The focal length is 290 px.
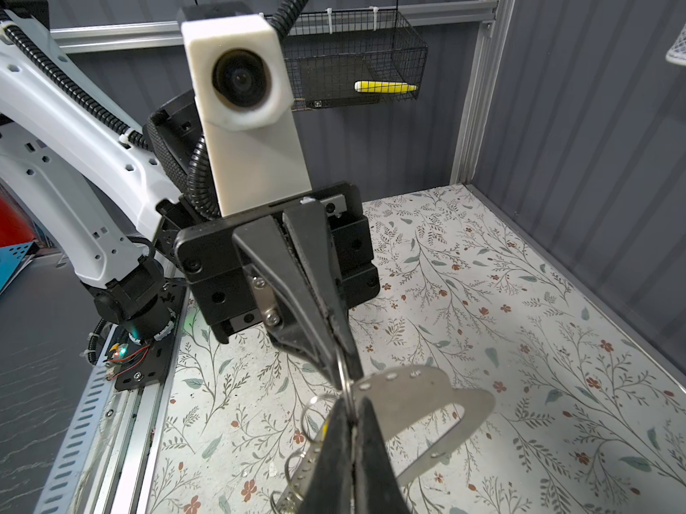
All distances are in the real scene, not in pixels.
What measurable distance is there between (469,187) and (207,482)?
0.803 m

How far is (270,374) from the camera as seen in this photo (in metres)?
0.454

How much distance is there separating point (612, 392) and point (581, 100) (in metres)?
0.449

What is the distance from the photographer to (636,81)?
40.3 cm

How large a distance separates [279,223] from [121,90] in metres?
0.633

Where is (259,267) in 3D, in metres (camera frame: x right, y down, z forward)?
(-0.036, 0.004, 0.125)

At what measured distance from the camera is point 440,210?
0.724 metres

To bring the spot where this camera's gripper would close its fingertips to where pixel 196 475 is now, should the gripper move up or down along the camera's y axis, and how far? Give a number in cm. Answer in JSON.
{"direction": "down", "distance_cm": 20.3}

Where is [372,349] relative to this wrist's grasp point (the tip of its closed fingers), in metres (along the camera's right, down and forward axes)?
(0.045, 0.091, 0.374)

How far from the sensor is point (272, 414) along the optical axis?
411mm

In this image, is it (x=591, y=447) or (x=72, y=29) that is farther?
(x=72, y=29)

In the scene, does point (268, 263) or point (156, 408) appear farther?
point (156, 408)

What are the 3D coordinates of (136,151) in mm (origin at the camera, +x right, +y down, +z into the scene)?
(-176, -84, 252)

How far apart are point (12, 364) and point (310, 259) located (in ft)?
2.191

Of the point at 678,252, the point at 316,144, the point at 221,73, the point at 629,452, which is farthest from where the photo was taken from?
the point at 316,144

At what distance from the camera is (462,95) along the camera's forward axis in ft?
2.344

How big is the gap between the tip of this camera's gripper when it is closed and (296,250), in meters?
0.068

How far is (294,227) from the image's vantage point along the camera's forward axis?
0.448ft

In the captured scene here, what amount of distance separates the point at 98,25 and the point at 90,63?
0.206ft

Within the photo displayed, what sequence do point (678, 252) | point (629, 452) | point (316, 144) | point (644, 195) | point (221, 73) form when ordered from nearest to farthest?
1. point (221, 73)
2. point (629, 452)
3. point (678, 252)
4. point (644, 195)
5. point (316, 144)

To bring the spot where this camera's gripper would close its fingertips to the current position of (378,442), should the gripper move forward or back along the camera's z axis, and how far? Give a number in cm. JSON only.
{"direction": "back", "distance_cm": 2.2}

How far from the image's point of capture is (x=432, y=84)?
26.77 inches

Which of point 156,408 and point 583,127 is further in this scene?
point 583,127

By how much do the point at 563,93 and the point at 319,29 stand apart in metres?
0.473

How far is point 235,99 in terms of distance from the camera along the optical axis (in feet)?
0.393

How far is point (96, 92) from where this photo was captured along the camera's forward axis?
25.7 cm

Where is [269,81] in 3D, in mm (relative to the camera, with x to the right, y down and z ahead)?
(-30, -68, 120)
